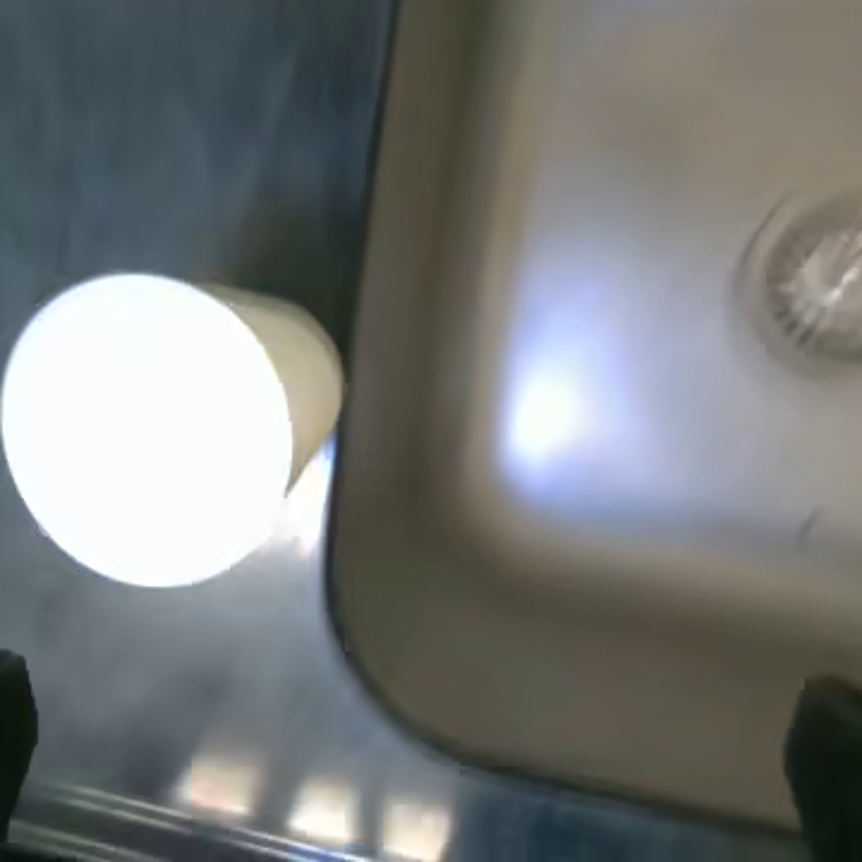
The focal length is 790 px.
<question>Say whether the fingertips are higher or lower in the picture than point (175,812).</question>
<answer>The fingertips are higher in the picture.</answer>
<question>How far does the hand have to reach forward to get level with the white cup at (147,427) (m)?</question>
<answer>Looks like 0.100 m.</answer>
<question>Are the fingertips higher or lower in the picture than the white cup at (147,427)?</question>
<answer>The fingertips are lower in the picture.</answer>
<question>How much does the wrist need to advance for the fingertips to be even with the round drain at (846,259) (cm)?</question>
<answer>16.6 cm forward.</answer>
